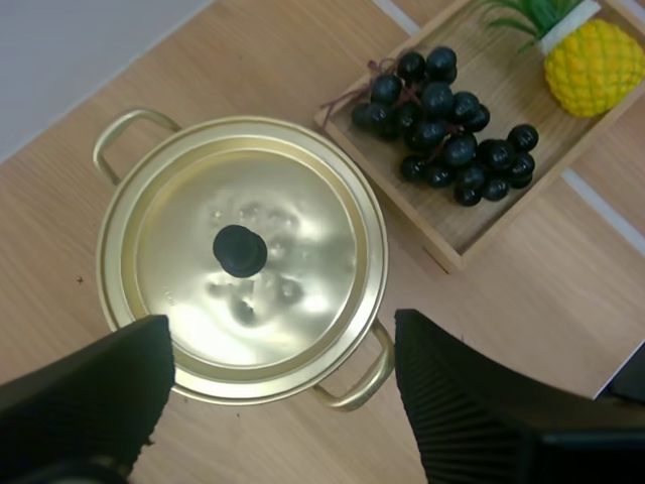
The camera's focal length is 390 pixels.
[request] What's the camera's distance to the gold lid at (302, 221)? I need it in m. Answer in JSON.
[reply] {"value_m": 0.236}
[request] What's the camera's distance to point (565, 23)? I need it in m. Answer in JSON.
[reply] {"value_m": 0.281}
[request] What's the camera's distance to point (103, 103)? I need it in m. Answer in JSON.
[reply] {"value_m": 0.322}
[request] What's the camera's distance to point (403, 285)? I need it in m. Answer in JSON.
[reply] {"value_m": 0.307}
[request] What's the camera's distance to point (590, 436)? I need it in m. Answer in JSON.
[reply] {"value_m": 0.047}
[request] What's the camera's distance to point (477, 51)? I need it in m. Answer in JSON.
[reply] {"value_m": 0.330}
